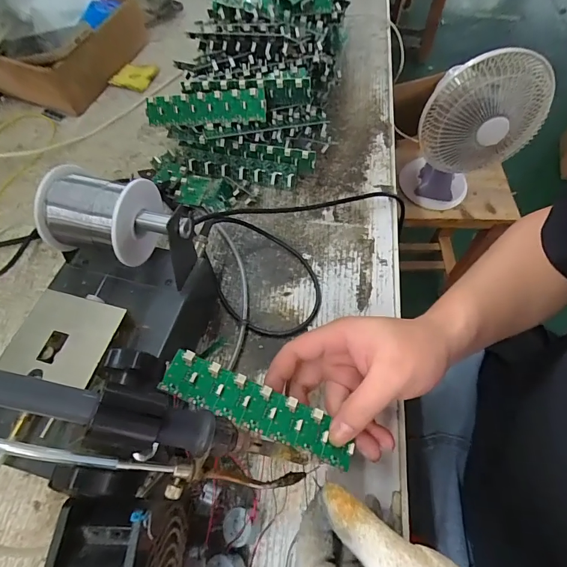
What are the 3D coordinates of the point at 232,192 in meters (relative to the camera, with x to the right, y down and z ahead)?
(-0.059, -0.105, 0.434)

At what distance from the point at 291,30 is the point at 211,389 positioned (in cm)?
38.7

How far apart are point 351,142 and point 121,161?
0.956 feet

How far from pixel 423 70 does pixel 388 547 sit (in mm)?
1855

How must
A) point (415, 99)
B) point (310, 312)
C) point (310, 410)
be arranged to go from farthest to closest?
1. point (415, 99)
2. point (310, 312)
3. point (310, 410)

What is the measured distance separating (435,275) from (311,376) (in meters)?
0.97

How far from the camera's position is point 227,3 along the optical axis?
0.42 meters

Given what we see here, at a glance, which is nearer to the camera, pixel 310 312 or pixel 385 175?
pixel 310 312

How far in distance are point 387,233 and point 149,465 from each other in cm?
32.1

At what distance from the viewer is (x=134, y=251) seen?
0.925ft

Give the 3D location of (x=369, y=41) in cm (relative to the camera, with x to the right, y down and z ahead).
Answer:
(13.6, -38.3, 59.5)

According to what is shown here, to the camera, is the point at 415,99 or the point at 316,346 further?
the point at 415,99

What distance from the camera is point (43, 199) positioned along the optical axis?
0.882 feet

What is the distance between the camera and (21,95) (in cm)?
50.5

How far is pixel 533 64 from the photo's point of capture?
58.0 centimetres

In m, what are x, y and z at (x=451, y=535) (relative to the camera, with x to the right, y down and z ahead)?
(0.165, 0.247, 0.367)

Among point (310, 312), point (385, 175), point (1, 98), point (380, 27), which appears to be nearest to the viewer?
point (310, 312)

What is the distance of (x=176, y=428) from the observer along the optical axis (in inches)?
7.30

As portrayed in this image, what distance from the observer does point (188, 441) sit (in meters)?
0.19

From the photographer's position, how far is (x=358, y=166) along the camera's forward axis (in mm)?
458

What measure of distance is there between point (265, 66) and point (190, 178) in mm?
146

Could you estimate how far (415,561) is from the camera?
19.4 cm

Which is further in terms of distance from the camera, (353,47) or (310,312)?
(353,47)
